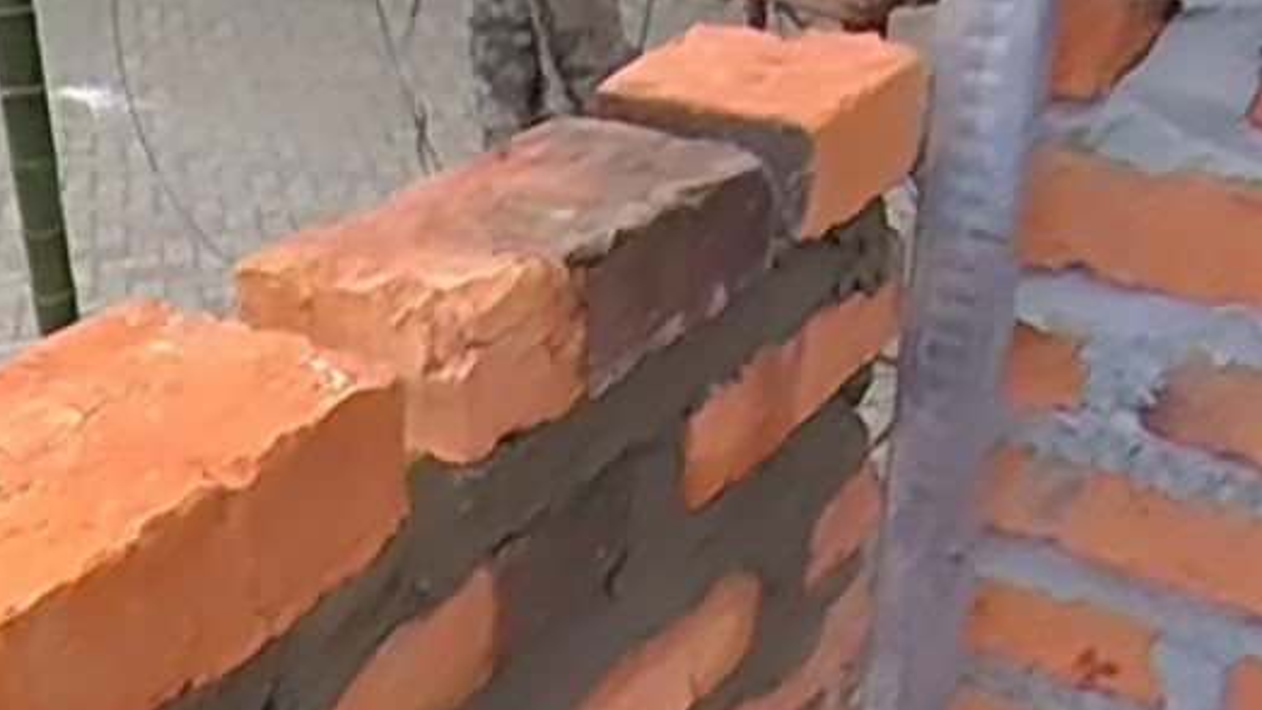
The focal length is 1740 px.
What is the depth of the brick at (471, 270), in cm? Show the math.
Opposite edges: (318, 343), (750, 153)
Actual size ≈ 13.2 cm
Size in pixels = sqrt((750 - 318)^2 + (343 - 153)^2) = 472 px
Distance = focal length * actual size / size in pixels = 1740 * 13.2 / 472 = 48.7 cm
